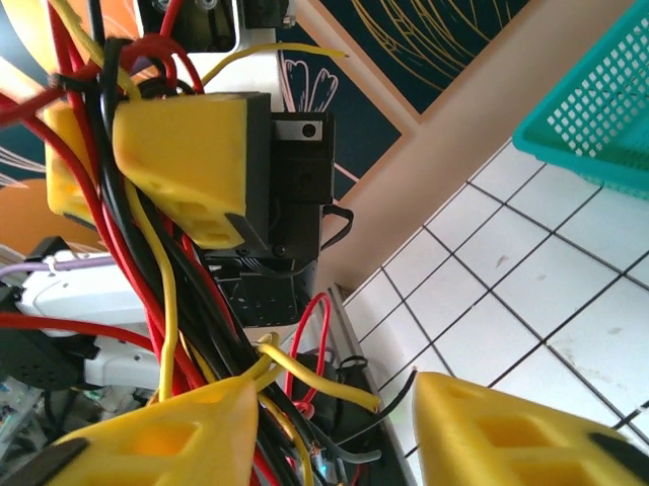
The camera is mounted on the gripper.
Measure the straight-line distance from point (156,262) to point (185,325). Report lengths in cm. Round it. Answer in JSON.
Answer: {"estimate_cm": 2}
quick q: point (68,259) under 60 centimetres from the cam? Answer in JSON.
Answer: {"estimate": true}
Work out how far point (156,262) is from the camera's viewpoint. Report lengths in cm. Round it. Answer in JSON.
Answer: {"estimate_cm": 11}
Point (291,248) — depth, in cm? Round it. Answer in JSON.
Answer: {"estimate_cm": 17}
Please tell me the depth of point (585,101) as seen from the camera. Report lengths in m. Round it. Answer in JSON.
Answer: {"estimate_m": 0.46}
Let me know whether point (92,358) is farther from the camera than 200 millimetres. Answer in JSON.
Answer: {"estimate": true}
